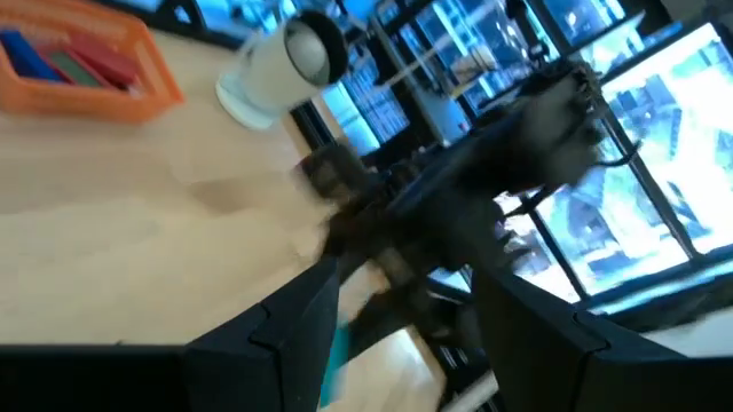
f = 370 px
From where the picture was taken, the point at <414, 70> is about 42.5 in away.
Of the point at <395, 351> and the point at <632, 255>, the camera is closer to the point at <395, 351>.
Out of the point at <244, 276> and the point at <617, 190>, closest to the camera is the point at <244, 276>.
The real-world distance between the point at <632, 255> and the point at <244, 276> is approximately 137.8 in.
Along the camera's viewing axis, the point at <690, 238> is 113.4 in out.
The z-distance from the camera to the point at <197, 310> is 14.5 in.
